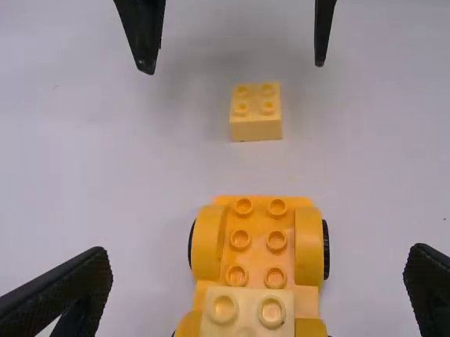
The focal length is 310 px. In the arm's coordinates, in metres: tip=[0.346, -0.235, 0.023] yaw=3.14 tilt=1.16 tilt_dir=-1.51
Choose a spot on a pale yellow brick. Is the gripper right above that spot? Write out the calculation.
Pale yellow brick: pixel (246, 315)
Spot straight below the gripper: (267, 283)
Gap right in the picture ~ -0.008 m
Gap up in the picture ~ -0.011 m
Picture right, in the arm's axes = (cos(yaw), sin(yaw)) = (cos(3.14), sin(3.14)) = (-1.000, 0.002)
Picture up, in the arm's axes = (-sin(yaw), cos(yaw)) = (-0.002, -1.000)
Move = gap right * picture right + gap up * picture up = -0.008 * (-1.000, 0.002) + (-0.011) * (-0.002, -1.000) = (0.008, 0.011) m
New position = tip + move = (0.346, -0.235) + (0.008, 0.011) = (0.354, -0.224) m
Distance to move = sqrt(0.008**2 + 0.011**2) = 0.014 m
Lined up (within 0.02 m)? 0.014 < 0.02, so yes
